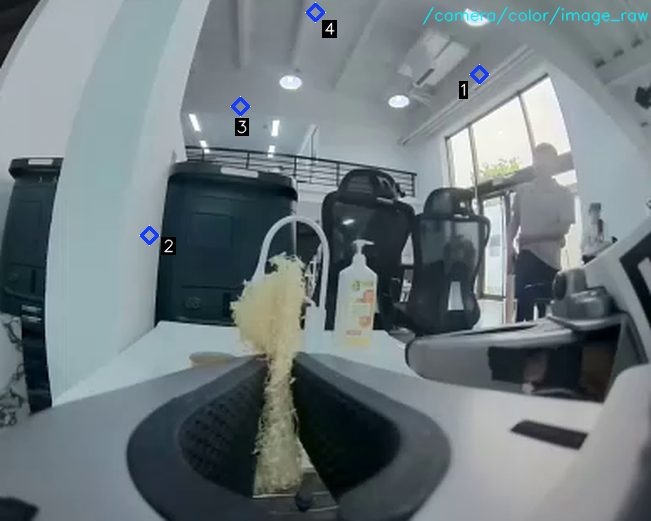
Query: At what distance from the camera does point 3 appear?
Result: 17.3 ft
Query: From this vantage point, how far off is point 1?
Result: 14.0 ft
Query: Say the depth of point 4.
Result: 12.4 ft
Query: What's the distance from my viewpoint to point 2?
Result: 1.9 ft
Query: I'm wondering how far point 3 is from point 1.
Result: 18.2 ft
